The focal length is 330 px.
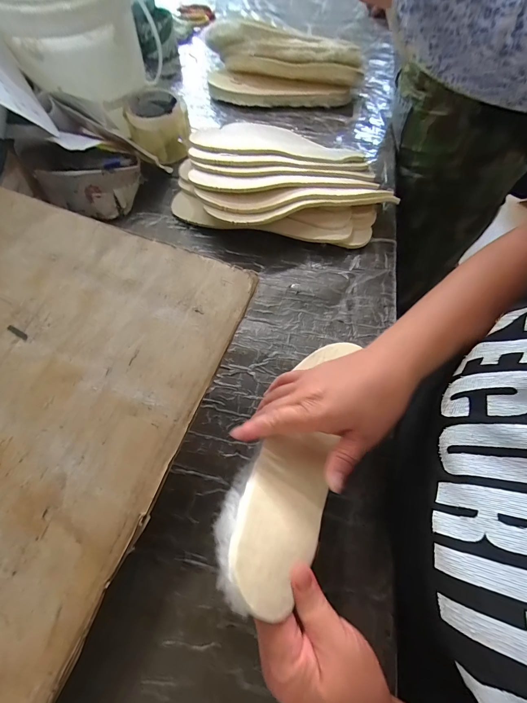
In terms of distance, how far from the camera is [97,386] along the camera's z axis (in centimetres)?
29.2

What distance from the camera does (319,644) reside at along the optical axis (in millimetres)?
215

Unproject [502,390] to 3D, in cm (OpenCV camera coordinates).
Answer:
(15.7, 2.6, 21.4)

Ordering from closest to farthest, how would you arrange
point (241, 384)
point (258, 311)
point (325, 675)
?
1. point (325, 675)
2. point (241, 384)
3. point (258, 311)

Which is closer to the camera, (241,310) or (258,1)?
(241,310)

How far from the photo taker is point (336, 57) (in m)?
0.571

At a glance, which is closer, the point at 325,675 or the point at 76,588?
the point at 325,675

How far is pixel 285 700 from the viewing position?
0.205m

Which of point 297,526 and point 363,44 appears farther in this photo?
point 363,44

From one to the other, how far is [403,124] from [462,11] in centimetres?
21.2

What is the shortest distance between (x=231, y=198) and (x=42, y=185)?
0.278 meters

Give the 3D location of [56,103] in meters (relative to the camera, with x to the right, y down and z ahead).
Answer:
(-0.294, -0.353, 0.462)

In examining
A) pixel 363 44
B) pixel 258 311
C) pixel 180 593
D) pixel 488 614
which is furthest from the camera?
pixel 363 44

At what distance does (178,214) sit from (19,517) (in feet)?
1.396

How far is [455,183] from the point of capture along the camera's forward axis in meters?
0.497

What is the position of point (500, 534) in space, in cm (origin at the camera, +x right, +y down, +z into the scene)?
(13.7, 10.6, 18.9)

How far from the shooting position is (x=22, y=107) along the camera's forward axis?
0.411 m

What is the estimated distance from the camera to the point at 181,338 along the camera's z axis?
30.1 centimetres

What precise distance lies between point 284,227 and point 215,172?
0.125 metres

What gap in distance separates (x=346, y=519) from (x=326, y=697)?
137mm

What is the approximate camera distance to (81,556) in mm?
245

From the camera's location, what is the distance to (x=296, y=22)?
753 mm

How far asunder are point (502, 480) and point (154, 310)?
0.992 feet
